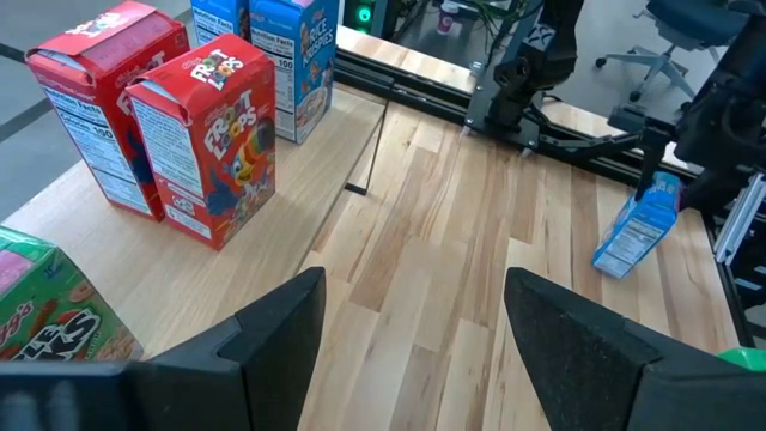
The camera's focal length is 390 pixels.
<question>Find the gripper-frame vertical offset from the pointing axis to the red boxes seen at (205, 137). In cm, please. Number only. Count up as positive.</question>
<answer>2.6</answer>
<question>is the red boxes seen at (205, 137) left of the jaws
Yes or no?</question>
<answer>yes</answer>
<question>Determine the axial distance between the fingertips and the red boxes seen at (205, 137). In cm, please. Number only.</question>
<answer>11.0</answer>
